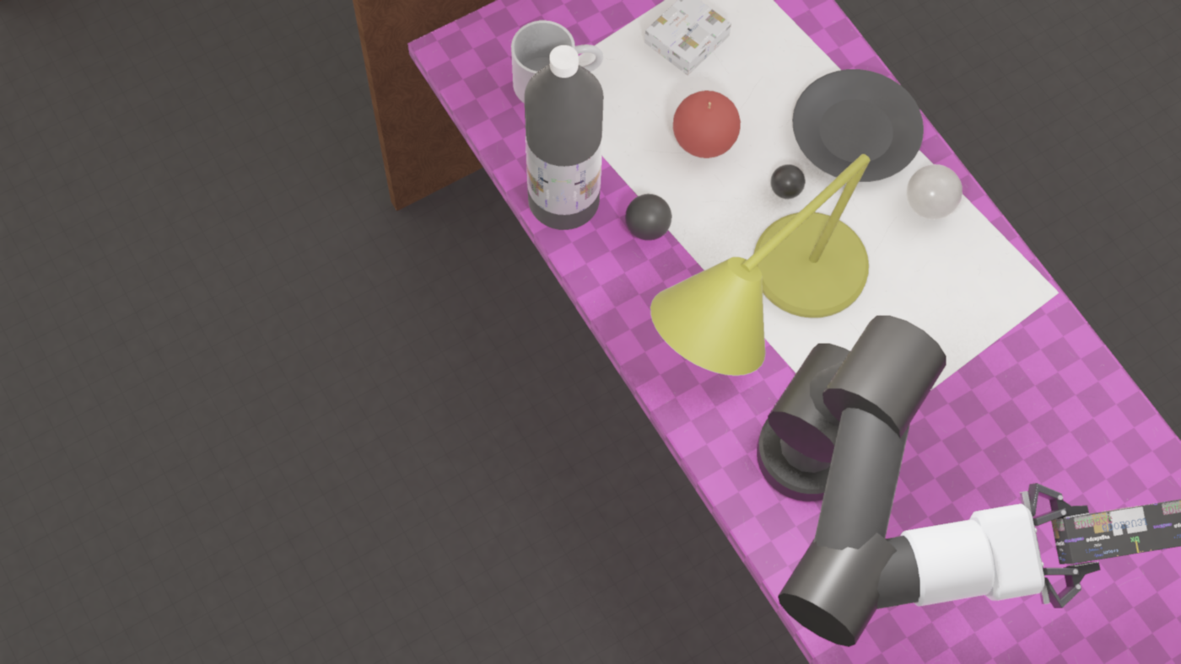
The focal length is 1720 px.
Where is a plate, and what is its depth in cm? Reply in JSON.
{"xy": [858, 123], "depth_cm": 215.4}
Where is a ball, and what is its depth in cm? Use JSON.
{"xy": [934, 191], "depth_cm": 204.9}
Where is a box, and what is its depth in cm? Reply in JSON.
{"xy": [687, 34], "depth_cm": 217.5}
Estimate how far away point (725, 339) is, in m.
1.809
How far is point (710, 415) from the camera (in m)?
1.995
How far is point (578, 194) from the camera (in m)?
2.016
